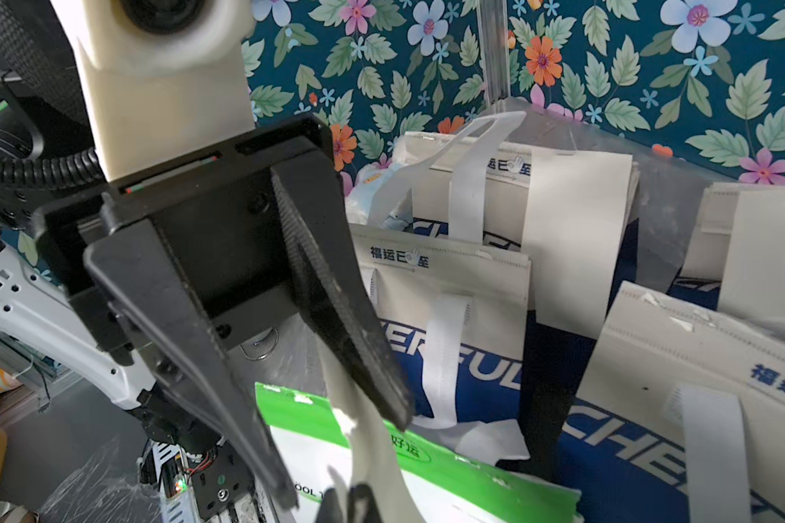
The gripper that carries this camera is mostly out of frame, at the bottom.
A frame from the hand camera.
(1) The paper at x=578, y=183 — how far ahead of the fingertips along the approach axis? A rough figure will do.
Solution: about 25 cm
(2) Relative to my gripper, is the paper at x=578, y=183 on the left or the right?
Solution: right
